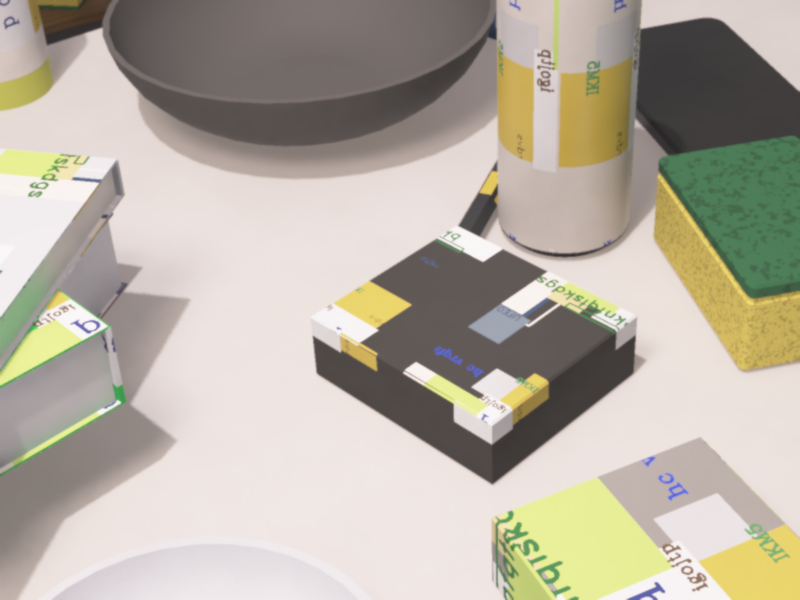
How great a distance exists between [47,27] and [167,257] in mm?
1863

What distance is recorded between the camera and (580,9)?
504 mm

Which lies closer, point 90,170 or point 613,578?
point 613,578

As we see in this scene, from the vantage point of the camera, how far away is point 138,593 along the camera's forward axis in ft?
1.38

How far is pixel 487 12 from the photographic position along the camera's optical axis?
65.4 centimetres

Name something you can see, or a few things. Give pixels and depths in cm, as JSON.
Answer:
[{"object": "sponge", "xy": [737, 243], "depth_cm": 50.8}]

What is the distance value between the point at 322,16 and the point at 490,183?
17.7 cm

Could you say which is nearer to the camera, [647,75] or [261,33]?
[647,75]

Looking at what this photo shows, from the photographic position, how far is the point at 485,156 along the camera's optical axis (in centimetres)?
63.7

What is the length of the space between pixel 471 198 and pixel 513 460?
0.543 feet

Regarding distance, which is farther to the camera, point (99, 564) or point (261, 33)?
point (261, 33)

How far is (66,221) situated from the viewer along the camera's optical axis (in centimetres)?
46.2

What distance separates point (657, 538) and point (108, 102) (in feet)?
1.27

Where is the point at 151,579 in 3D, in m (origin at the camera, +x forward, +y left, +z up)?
(0.421, 0.072, -0.082)

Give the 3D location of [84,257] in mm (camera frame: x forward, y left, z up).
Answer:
(538, 118, 16)

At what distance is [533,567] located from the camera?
0.41 m

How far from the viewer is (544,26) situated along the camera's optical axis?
51.0 centimetres

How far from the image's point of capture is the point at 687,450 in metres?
0.44
